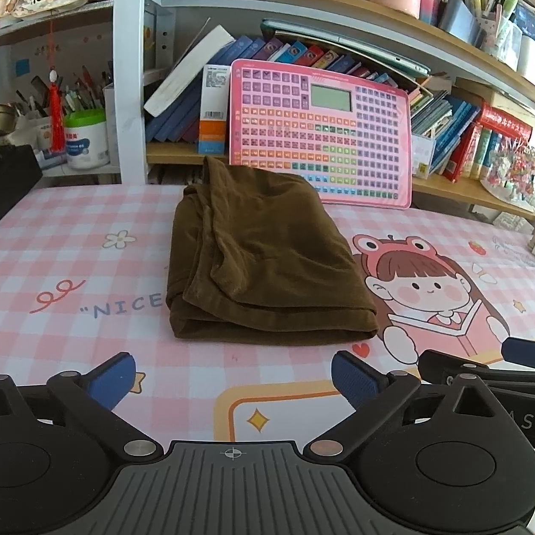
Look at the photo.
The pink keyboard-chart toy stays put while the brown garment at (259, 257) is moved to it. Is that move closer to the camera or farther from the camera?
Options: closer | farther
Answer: farther
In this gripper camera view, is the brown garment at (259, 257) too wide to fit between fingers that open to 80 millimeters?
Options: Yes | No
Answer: Yes
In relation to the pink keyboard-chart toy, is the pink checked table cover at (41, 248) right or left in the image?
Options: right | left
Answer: left
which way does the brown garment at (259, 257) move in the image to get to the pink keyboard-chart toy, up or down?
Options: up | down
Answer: up
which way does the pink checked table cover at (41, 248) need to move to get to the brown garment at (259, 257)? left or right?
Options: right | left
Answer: right
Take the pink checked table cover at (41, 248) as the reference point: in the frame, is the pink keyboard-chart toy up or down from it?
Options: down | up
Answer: up
